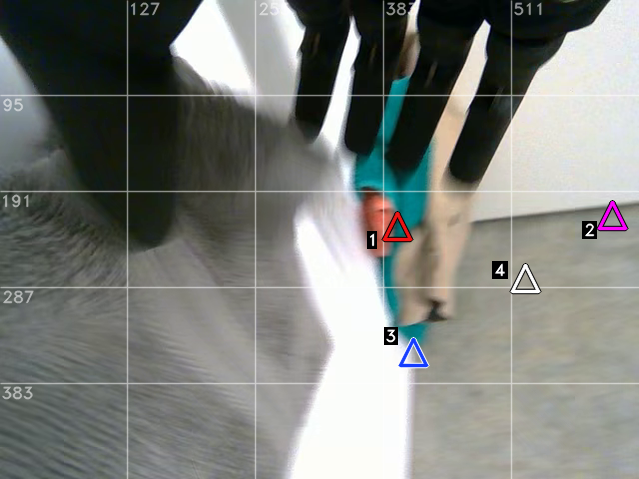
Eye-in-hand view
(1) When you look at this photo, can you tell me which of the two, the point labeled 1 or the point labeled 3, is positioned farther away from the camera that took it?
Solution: the point labeled 3
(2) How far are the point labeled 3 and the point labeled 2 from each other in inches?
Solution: 17.7 inches
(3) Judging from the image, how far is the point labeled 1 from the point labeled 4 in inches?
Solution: 14.6 inches
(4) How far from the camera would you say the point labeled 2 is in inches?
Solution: 28.3 inches
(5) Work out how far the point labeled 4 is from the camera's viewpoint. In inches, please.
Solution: 27.5 inches
